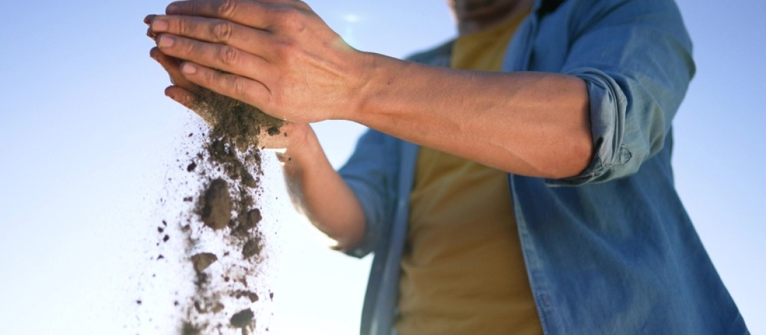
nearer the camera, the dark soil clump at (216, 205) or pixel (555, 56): dark soil clump at (216, 205)
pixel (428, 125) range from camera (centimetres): 75.6
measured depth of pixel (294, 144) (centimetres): 91.3
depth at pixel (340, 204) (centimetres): 100.2
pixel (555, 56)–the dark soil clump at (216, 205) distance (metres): 0.354
